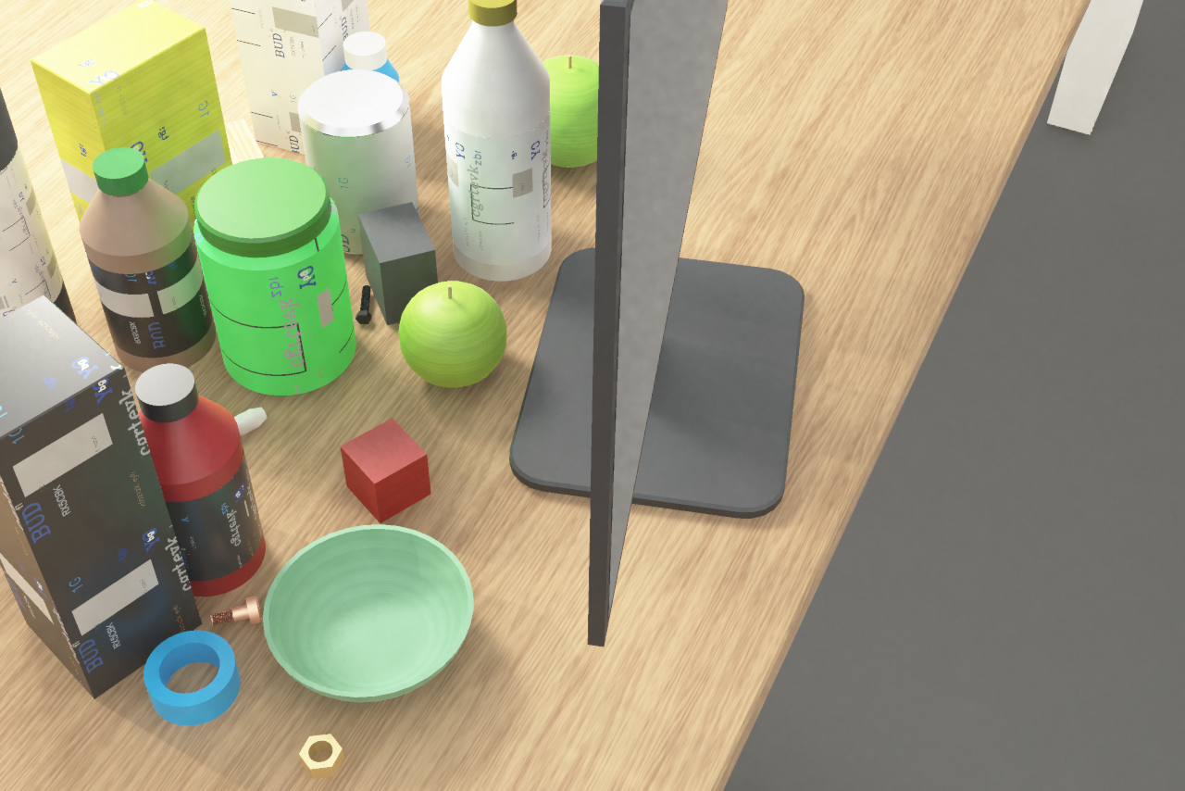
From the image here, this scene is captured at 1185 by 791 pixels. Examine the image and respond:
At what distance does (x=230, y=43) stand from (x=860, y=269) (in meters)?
0.557

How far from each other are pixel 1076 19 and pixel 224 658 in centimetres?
89.9

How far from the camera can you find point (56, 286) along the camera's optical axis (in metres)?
0.967

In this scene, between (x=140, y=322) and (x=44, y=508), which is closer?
(x=44, y=508)

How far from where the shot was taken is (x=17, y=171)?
0.898 meters

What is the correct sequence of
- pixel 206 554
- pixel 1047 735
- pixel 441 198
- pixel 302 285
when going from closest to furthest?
pixel 206 554
pixel 302 285
pixel 441 198
pixel 1047 735

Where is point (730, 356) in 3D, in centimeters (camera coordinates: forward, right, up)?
(98.4, 9.0, 2.6)

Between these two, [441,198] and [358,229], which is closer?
[358,229]

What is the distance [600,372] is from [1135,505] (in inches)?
67.26

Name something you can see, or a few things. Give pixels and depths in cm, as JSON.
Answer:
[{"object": "monitor", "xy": [710, 326], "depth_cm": 100.3}, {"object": "can", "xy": [359, 144], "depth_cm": 98.8}]

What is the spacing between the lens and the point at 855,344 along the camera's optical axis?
100.7 cm

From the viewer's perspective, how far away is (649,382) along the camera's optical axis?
783 mm

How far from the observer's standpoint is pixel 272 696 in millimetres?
815

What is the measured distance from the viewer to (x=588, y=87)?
3.546 ft

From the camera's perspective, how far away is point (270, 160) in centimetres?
92.1

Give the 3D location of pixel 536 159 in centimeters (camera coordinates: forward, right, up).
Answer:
(98.3, -3.7, 15.4)

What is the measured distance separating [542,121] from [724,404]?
8.50 inches

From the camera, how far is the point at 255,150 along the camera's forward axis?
3.593ft
